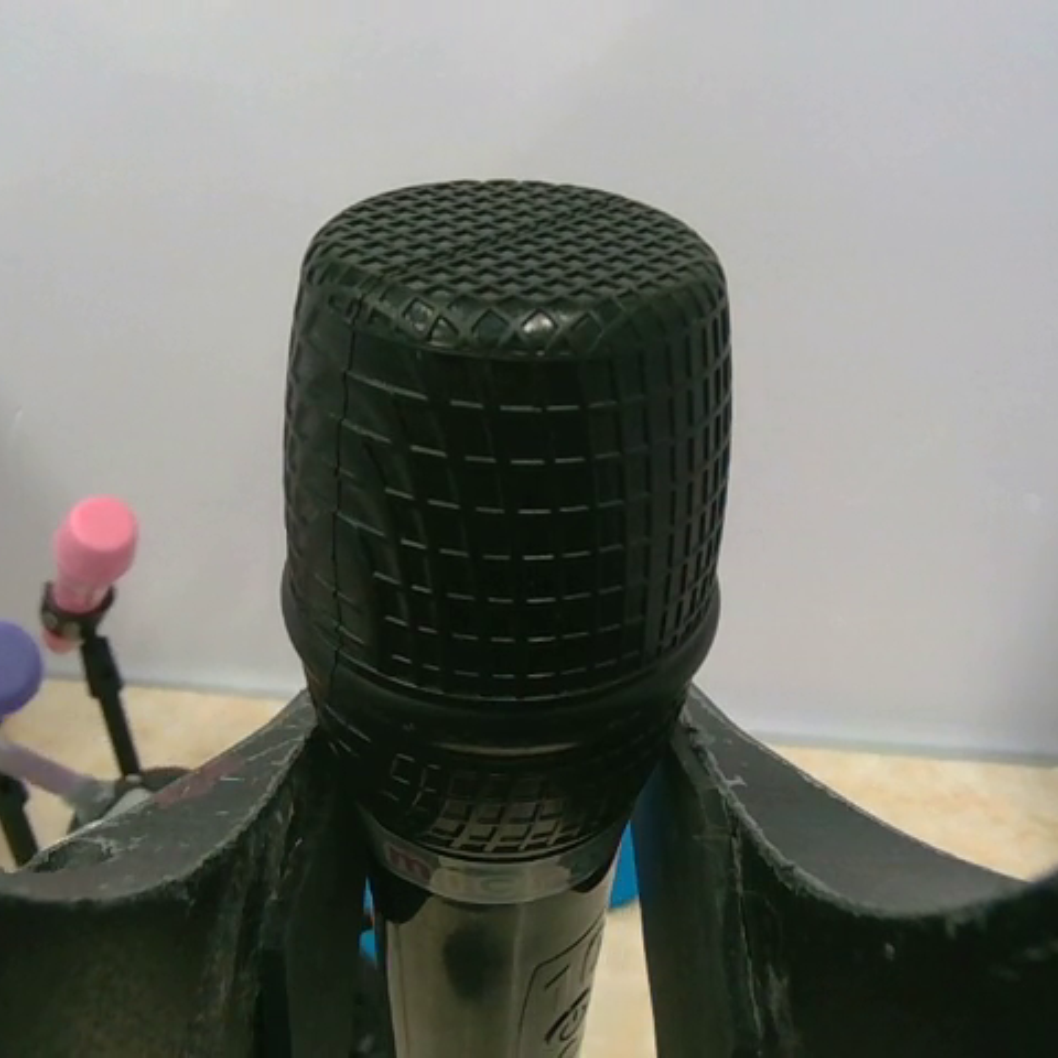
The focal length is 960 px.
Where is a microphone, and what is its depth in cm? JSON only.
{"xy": [510, 314], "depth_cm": 7.2}
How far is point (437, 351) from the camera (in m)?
0.07
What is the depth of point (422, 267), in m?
0.08
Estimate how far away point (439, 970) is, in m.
0.12
